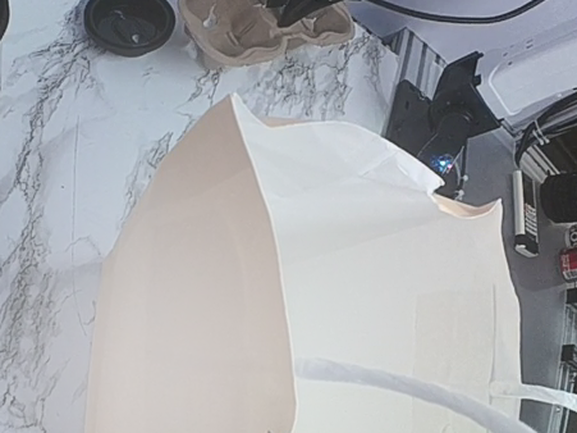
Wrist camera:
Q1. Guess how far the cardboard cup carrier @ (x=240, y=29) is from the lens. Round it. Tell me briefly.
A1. Close to 17 in.

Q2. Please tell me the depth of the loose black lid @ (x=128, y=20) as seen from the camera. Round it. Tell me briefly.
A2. Depth: 15 in.

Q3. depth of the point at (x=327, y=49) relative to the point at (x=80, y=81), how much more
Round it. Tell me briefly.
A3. 6 in behind.

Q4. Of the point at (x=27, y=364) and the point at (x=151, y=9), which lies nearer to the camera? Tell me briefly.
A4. Looks like the point at (x=27, y=364).

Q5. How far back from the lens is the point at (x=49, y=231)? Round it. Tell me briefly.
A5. Depth: 12 in.

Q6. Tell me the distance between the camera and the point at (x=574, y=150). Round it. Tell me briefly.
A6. Depth: 98 in.

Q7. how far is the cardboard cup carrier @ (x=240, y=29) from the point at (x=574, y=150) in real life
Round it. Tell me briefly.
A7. About 113 in apart.

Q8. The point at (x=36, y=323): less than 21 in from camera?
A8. yep

